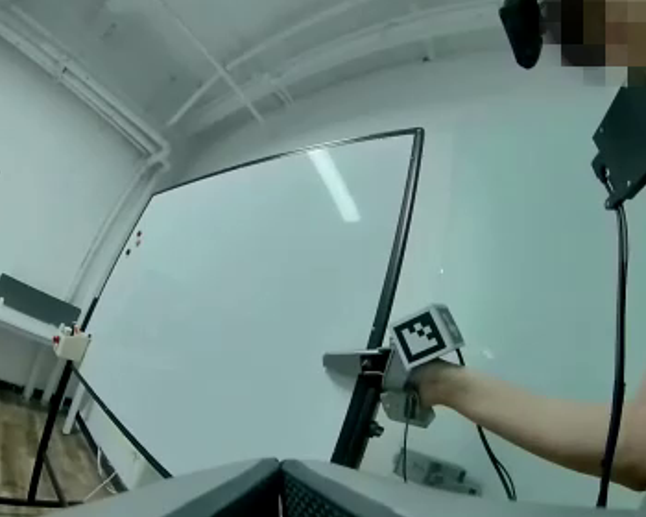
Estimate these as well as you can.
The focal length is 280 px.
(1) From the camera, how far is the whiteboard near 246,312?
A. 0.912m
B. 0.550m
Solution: B.
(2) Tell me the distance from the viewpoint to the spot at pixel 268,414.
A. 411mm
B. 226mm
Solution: A.
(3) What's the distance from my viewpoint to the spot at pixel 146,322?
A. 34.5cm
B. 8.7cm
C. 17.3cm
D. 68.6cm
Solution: D.
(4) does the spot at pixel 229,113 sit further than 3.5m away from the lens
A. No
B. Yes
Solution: A.
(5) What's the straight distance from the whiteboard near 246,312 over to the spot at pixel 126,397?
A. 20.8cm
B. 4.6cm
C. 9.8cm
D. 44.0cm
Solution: D.
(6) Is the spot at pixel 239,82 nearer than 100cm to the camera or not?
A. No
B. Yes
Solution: A.
